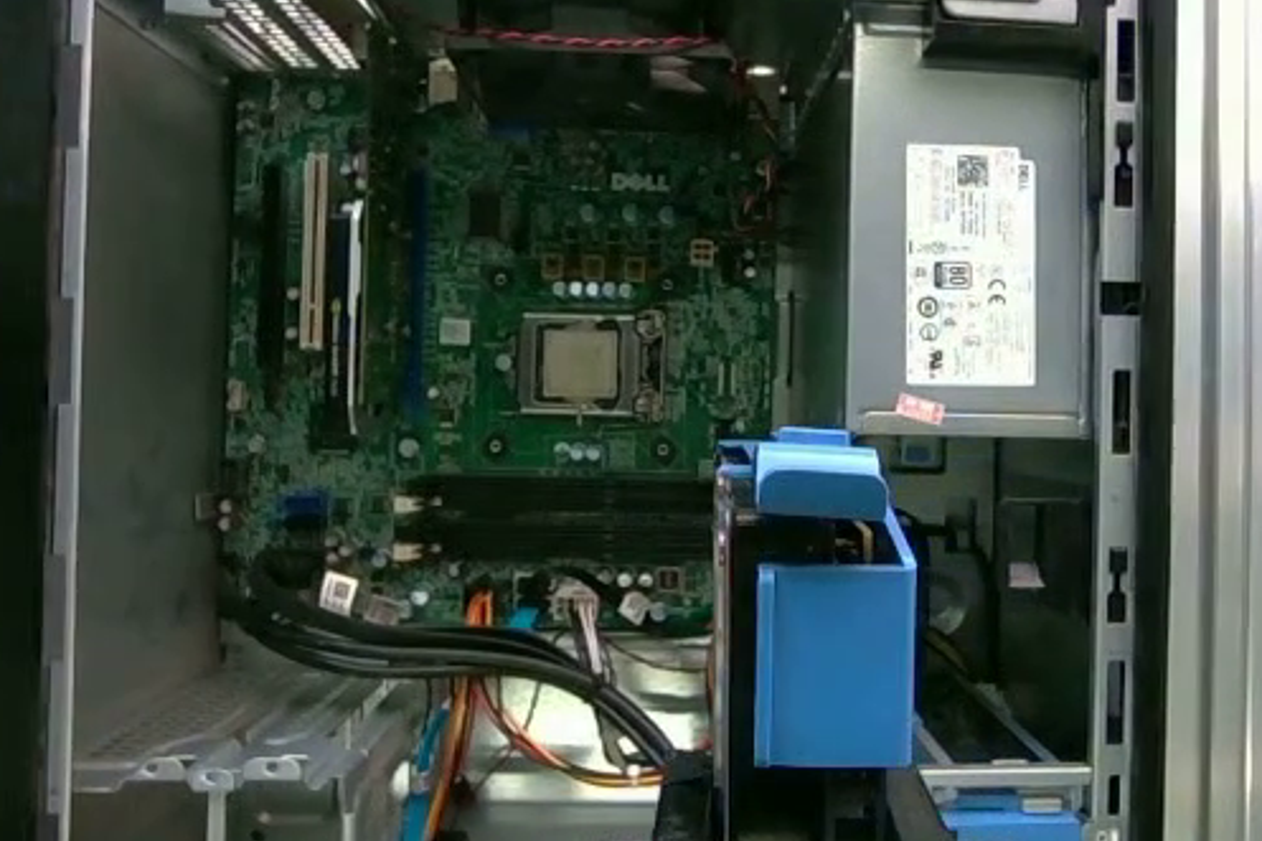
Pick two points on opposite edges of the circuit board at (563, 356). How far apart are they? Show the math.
True size ≈ 24.1 cm
Endpoints: (229, 342), (769, 366)
Apparent size = √((769 - 229)² + (366 - 342)²) = 541 px
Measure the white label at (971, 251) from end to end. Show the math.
True size ≈ 7.6 cm
Endpoints: (971, 148), (971, 384)
Apparent size = 384 - 148 = 236 px
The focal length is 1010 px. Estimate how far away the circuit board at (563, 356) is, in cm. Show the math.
Depth = focal length · true size / apparent size = 1010 · 24.1 / 541 = 45.0 cm
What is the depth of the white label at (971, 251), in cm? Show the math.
Depth = focal length · true size / apparent size = 1010 · 7.6 / 236 = 32.5 cm
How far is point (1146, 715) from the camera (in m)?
0.313
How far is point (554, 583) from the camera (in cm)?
44.1
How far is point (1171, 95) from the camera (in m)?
0.316
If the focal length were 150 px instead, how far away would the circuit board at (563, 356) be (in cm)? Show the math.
Depth = focal length · true size / apparent size = 150 · 24.1 / 541 = 6.7 cm
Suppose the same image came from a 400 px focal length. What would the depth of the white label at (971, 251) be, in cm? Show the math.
Depth = focal length · true size / apparent size = 400 · 7.6 / 236 = 12.9 cm
